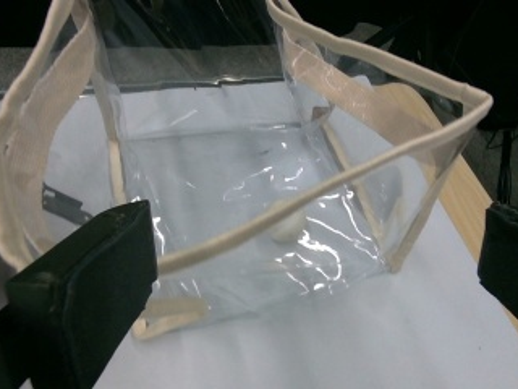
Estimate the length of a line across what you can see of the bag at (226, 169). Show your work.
True size ≈ 31.8 cm
Endpoints: (27, 65), (402, 262)
Size in pixels = √((402 - 27)² + (262 - 65)²) = 424 px
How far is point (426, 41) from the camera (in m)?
1.32
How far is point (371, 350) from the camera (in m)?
0.31
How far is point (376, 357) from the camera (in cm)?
30.5
